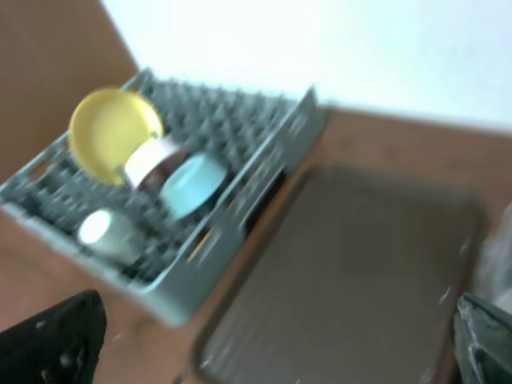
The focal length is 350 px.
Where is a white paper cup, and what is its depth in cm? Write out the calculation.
Location: (109, 233)
Edge pixels: (83, 223), (143, 246)
Size in the image = √((143 - 83)² + (246 - 223)²) = 64 px
Real size ≈ 9.7 cm
Distance from the camera = focal length · real size / size in the image = 350 · 9.7 / 64 = 53.0 cm
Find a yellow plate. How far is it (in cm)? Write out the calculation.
Location: (116, 120)
Edge pixels: (82, 166), (139, 96)
Size in the image = √((139 - 82)² + (166 - 96)²) = 90 px
Real size ≈ 18.2 cm
Distance from the camera = focal length · real size / size in the image = 350 · 18.2 / 90 = 70.8 cm
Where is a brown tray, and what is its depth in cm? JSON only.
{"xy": [331, 323], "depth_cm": 45.7}
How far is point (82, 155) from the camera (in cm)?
64.8
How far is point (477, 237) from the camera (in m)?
0.479
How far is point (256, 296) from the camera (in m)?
0.509
